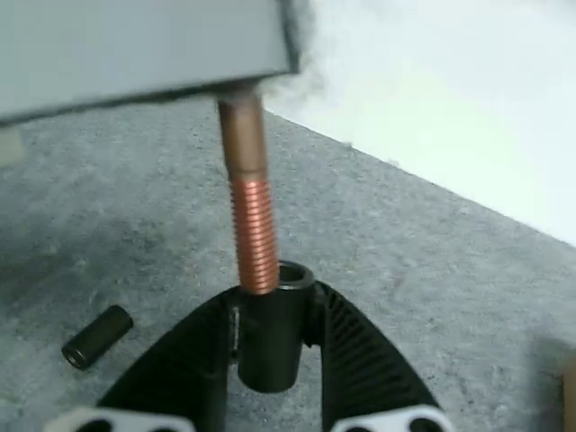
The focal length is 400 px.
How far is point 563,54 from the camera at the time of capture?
14.18 inches

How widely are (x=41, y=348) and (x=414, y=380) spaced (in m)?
0.21

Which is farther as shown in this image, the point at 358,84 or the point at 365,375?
the point at 358,84

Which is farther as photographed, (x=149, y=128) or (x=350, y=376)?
(x=149, y=128)

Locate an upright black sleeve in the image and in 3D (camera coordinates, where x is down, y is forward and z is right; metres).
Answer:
(271, 346), at (0.038, 0.118, -0.008)

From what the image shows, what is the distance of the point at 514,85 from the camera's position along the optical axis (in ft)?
1.28

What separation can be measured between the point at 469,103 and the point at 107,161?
1.187ft

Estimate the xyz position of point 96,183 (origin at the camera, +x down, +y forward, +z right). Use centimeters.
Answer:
(-2.9, 35.1, -17.3)

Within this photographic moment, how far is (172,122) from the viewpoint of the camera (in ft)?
1.56

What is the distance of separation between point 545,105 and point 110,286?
15.82 inches

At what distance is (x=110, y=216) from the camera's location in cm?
31.7

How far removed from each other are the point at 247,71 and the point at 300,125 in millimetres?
463

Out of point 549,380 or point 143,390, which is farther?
point 549,380

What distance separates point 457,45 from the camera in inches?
15.90

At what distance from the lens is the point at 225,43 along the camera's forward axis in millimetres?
78

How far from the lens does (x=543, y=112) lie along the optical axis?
38.6 centimetres

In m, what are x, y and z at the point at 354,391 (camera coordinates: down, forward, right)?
(0.036, 0.085, 0.012)

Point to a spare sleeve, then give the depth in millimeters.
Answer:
(97,336), 220 millimeters

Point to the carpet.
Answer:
[118,217]

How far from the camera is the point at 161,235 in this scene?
1.019 feet
